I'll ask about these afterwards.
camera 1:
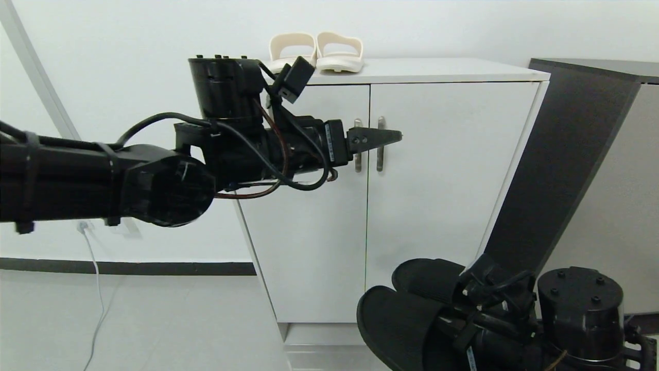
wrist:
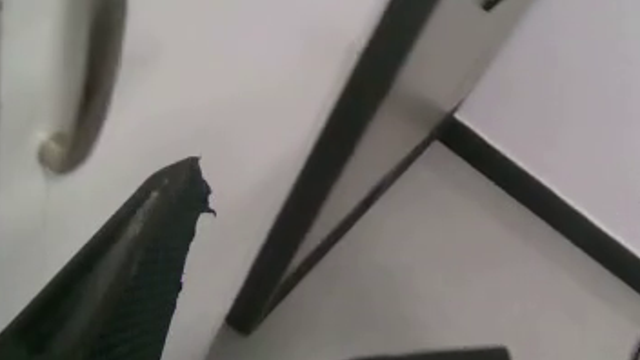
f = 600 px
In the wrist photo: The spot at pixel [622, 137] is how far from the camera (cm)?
113.5
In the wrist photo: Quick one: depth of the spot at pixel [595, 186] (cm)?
112.3
